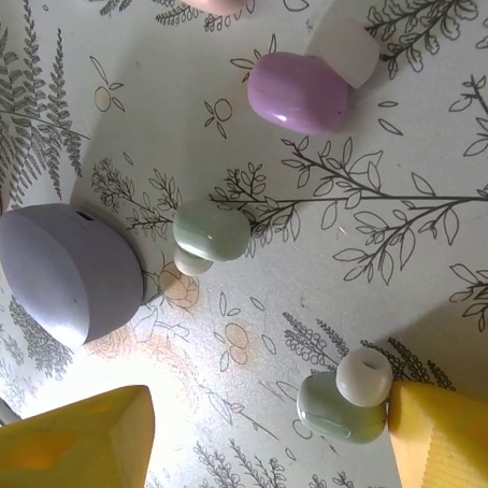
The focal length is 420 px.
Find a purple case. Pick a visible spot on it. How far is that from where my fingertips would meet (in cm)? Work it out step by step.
Where the fingertips would meet: pixel (271, 403), depth ≈ 9.3 cm
Purple case: pixel (296, 92), depth ≈ 7.9 cm
Forward = object depth − fingertip depth = 7.9 − 9.3 = -1.4 cm
Right of the fingertips ≈ 0.4 cm
Down from the fingertips ≈ -6.4 cm
Total distance = √(forward² + right² + down²) = √((-1.4)² + 0.4² + (-6.4)²) = 6.6 cm
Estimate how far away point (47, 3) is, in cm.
14.1
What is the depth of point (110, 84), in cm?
13.2
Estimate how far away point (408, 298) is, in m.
0.091
